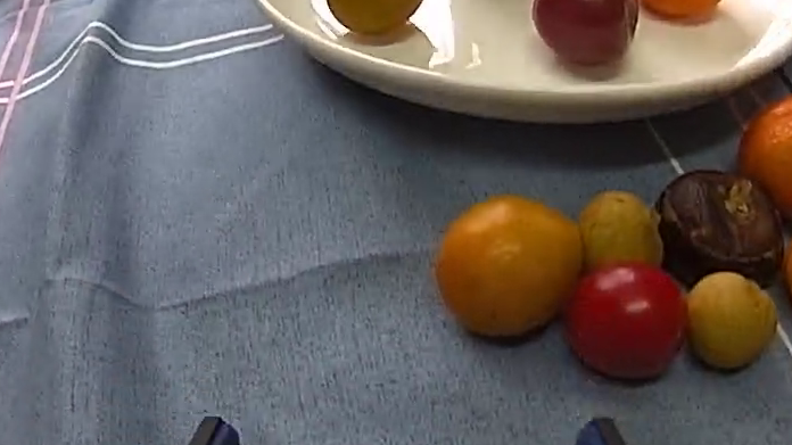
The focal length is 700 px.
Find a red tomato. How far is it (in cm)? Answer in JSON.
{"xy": [627, 314], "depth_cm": 16.6}
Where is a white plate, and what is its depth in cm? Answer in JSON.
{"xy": [469, 52], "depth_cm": 26.7}
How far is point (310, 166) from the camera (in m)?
0.239
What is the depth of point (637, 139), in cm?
24.0
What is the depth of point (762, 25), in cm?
25.9
